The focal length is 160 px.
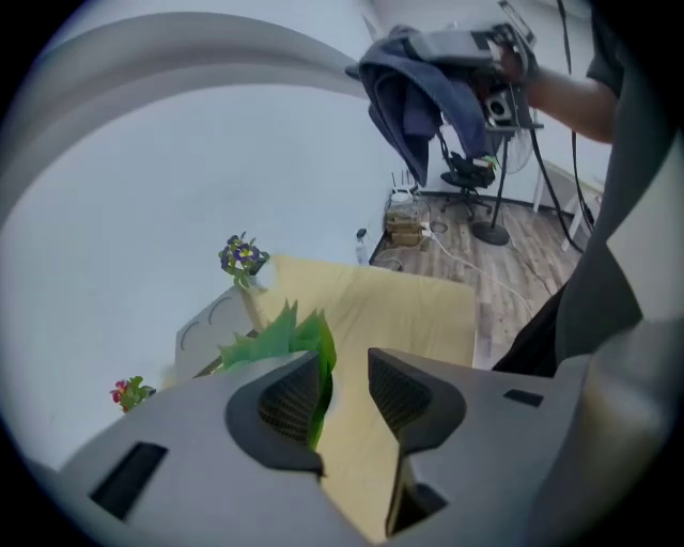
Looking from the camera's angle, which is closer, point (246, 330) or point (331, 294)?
point (246, 330)

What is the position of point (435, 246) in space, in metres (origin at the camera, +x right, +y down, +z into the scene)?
(0.915, -0.268, 1.435)

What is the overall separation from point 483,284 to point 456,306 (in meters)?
1.152

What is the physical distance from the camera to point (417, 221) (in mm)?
1414

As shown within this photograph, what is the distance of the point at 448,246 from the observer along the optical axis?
1.386 meters

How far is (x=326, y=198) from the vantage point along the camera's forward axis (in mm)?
776

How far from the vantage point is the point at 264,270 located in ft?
1.266

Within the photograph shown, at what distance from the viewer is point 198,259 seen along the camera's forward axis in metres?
0.354

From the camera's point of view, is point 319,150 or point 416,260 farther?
point 416,260

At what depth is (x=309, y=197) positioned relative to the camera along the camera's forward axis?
67.5 cm

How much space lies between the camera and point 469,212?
1.670m

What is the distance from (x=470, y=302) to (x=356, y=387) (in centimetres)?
25.2

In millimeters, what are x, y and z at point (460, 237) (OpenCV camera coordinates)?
(1219, -371, 1425)

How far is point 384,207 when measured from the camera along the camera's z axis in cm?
154.9

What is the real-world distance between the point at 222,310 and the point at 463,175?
243.2 centimetres

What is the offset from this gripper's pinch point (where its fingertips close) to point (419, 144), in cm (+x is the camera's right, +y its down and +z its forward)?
(7.1, -18.5, 1.8)

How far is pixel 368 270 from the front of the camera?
1.231ft

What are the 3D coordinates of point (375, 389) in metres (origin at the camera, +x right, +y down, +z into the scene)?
(0.021, 0.073, 0.087)

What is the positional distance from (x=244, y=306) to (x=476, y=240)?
1.912m

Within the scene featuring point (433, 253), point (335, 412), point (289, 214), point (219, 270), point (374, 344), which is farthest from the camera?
point (433, 253)

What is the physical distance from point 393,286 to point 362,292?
66 millimetres

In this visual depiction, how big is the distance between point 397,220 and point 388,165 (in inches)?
24.83

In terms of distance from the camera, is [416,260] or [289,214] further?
[416,260]

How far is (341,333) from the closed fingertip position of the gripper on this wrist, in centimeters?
18.3

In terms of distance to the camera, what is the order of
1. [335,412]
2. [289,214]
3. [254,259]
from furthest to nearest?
[289,214], [254,259], [335,412]

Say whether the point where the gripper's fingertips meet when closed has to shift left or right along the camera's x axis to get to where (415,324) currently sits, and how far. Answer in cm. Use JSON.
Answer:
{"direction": "right", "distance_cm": 11.9}

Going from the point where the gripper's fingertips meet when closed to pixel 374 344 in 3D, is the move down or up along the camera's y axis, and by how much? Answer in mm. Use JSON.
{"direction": "down", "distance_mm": 67}
